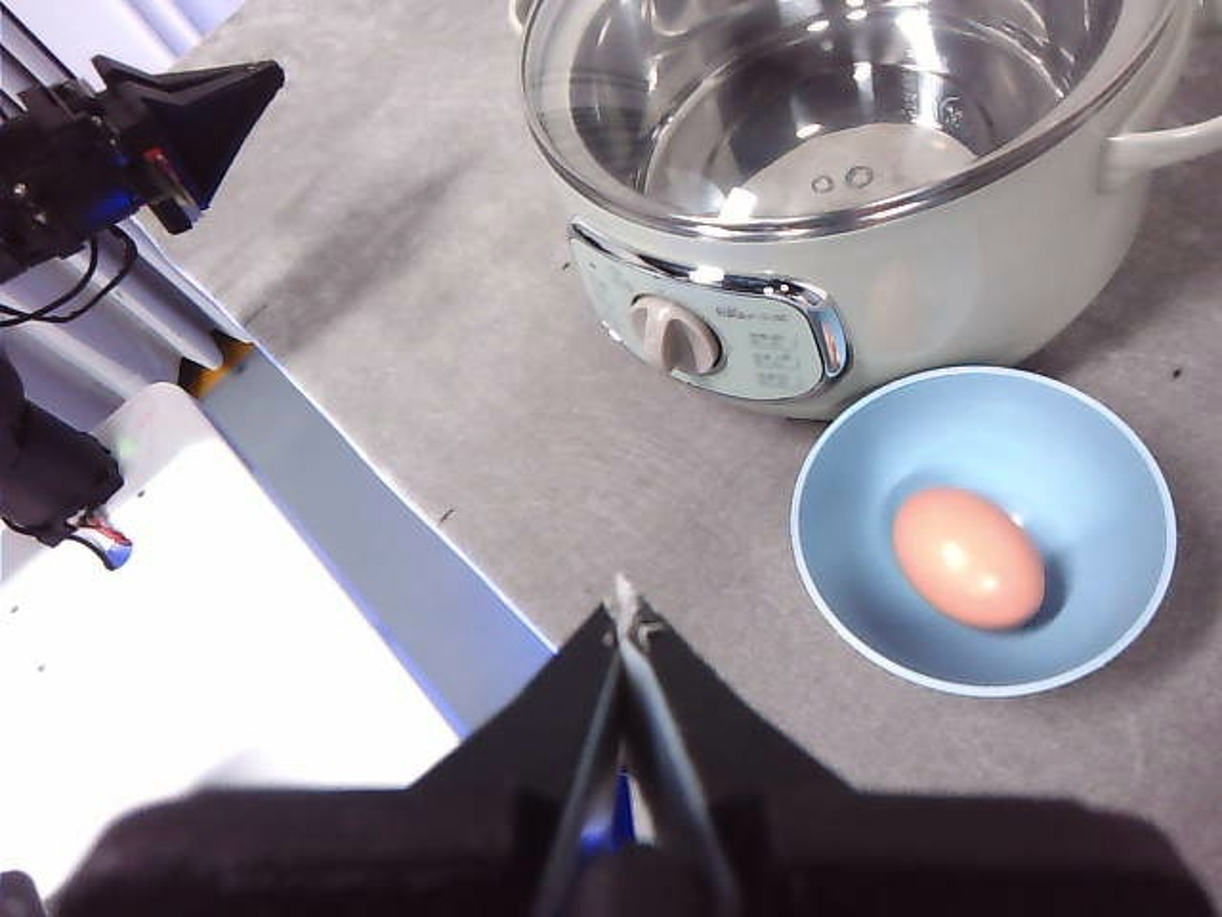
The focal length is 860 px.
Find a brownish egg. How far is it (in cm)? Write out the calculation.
Pixel: (969, 554)
Endpoints: (927, 600), (1009, 518)
Apparent size = √((1009 - 927)² + (600 - 518)²) = 116 px
True size ≈ 4.1 cm
Depth = focal length × true size / apparent size = 860 × 4.1 / 116 = 30.4 cm
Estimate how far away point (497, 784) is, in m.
0.079
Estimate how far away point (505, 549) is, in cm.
41.4
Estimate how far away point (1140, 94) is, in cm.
26.9
